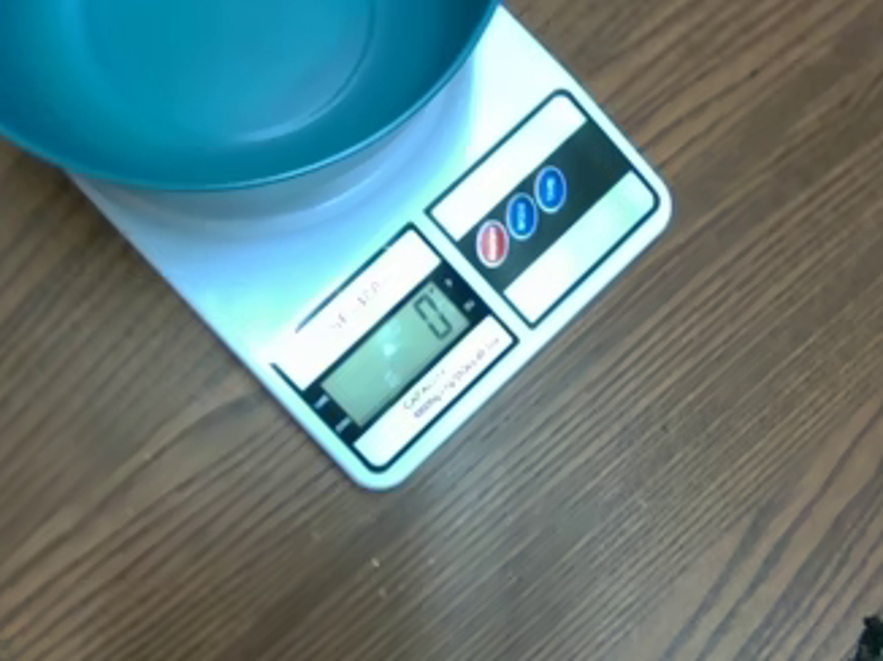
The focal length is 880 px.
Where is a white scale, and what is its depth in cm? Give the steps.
Position in the image: (388, 274)
Edges: (227, 342), (544, 46)
Size in the image = √((544 - 227)² + (342 - 46)²) = 434 px
Actual size ≈ 15.2 cm
Depth = focal length · actual size / size in the image = 880 · 15.2 / 434 = 30.8 cm
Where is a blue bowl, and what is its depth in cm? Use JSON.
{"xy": [196, 36], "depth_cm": 28.4}
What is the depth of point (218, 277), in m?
0.294
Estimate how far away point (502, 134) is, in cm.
30.6
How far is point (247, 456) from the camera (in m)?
0.309
